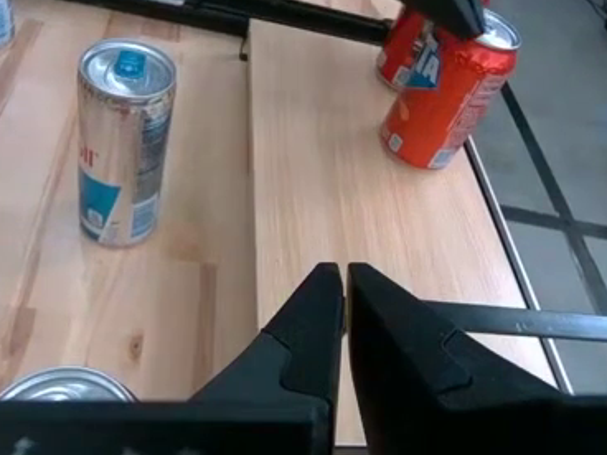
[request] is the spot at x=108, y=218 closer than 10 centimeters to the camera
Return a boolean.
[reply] False
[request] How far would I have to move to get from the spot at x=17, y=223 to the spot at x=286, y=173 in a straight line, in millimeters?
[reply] 188 millimeters.
